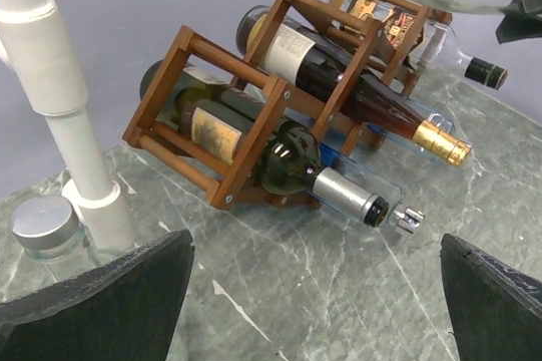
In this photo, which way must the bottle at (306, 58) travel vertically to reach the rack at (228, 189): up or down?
down
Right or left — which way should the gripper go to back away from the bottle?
right
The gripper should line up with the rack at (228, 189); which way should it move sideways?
left
